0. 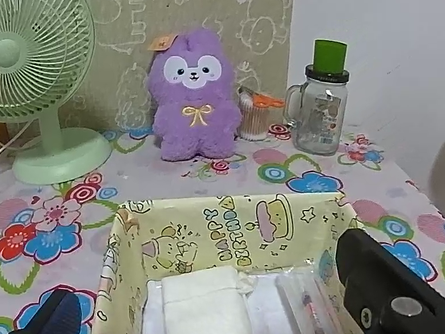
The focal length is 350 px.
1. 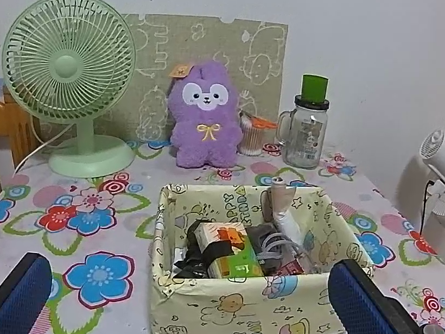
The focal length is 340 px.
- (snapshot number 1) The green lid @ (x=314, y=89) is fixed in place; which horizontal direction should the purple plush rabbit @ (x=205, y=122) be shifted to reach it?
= right
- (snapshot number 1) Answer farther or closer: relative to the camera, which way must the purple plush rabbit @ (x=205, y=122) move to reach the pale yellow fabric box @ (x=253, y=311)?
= closer
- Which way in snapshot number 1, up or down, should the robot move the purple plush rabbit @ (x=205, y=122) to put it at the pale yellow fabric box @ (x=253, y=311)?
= down
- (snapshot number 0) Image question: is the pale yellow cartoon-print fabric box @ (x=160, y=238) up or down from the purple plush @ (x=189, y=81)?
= down
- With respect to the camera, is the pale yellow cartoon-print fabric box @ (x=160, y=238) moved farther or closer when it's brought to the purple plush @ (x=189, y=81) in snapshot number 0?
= farther
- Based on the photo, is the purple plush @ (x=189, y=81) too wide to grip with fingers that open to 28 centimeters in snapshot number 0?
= No.
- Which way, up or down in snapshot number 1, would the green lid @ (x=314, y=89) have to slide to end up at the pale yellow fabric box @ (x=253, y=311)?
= down
